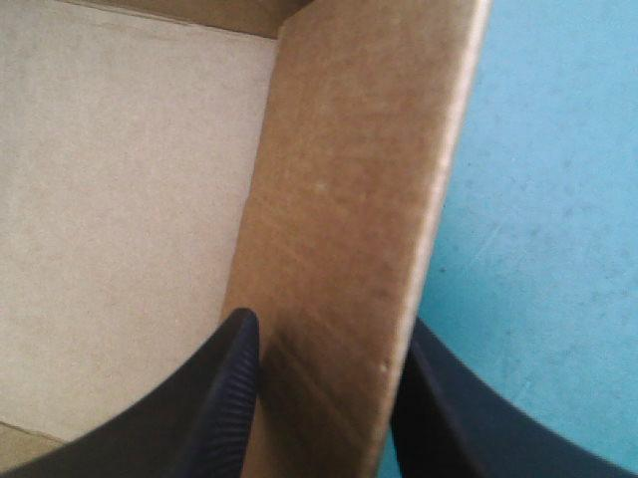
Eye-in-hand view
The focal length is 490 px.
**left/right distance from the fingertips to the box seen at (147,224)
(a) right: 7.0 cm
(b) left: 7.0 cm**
(b) left: 7.0 cm

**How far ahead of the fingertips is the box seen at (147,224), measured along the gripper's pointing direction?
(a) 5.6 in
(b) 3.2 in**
(b) 3.2 in

